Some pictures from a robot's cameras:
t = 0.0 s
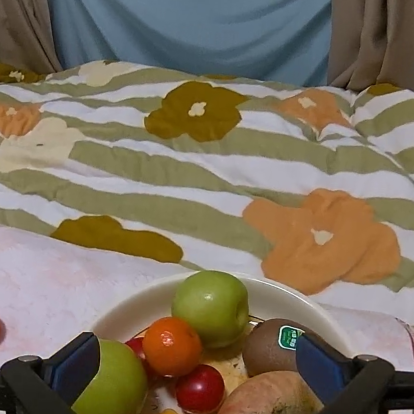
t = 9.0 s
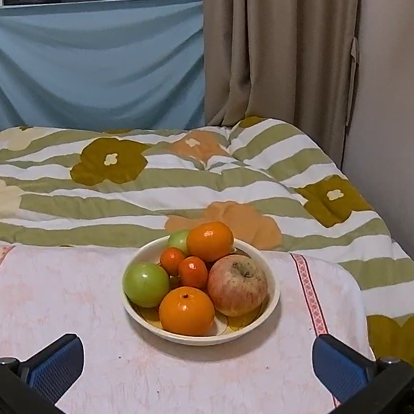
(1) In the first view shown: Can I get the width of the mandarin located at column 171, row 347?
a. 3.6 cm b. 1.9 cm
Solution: a
